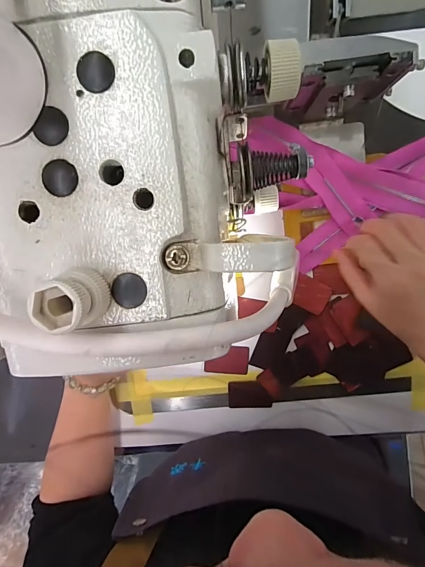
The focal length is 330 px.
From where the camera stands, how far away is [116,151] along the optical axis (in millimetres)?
113

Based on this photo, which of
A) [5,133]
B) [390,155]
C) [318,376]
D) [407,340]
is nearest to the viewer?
[5,133]

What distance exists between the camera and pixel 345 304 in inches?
14.64

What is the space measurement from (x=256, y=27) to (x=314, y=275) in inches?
9.30

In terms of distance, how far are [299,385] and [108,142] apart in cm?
35.4

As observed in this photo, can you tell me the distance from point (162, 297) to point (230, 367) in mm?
294

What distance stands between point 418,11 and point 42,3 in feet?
1.299

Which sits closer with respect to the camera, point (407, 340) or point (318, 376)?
point (407, 340)

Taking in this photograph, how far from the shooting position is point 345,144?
1.127ft

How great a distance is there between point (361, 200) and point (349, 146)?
2.26 inches

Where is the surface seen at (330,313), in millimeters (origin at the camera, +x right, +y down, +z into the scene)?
(133, 34, 376)

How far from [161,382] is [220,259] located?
324mm

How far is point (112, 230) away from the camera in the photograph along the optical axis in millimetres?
117

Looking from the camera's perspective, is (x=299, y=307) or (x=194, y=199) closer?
(x=194, y=199)

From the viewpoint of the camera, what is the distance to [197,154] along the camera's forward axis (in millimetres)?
121

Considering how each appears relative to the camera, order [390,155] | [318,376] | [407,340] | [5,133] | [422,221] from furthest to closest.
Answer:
1. [318,376]
2. [390,155]
3. [407,340]
4. [422,221]
5. [5,133]

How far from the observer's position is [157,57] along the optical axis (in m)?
0.110

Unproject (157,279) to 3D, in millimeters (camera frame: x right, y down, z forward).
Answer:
(-20, -1, 120)

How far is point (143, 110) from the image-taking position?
0.112 m

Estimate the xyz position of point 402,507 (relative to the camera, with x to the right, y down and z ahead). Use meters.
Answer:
(0.148, 0.174, 0.260)

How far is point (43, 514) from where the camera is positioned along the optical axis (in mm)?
381

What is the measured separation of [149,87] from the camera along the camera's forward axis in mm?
111
